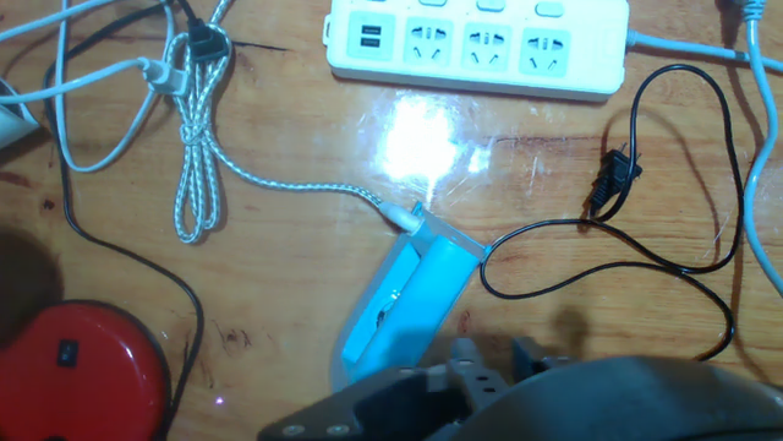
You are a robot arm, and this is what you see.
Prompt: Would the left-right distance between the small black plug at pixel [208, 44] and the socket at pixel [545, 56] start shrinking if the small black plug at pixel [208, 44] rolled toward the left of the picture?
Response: No.

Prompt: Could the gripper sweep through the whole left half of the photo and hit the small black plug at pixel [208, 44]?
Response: Yes.

